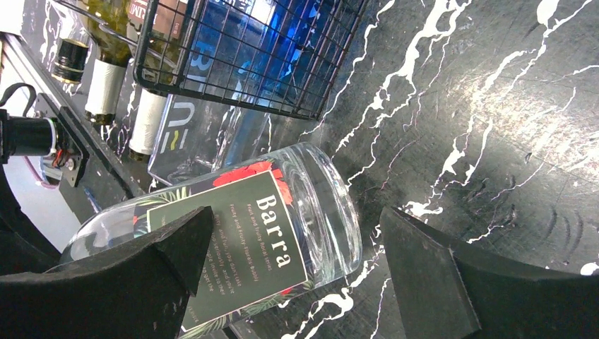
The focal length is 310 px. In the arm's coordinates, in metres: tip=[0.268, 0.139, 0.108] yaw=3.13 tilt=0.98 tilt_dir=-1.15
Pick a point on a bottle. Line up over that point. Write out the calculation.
Bottle: at (285, 244)
Going straight down, the gripper lands at: (315, 207)
Offset right in the image ≈ -0.009 m
Offset up in the image ≈ -0.018 m
Image right, in the arm's axes = (cos(yaw), sin(yaw)) = (cos(3.13), sin(3.13)) = (-1.000, 0.012)
Image up, in the arm's axes = (-sin(yaw), cos(yaw)) = (-0.012, -1.000)
Move = offset right × image right + offset up × image up = -0.009 × (-1.000, 0.012) + (-0.018) × (-0.012, -1.000) = (0.009, 0.018) m
Goal = tip + move = (0.268, 0.139) + (0.009, 0.018) = (0.277, 0.157) m
Length of the move = √(0.009² + 0.018²) = 0.02012 m
Lined up to begin with (within 0.02 m)? 0.02012 ≥ 0.02, so no
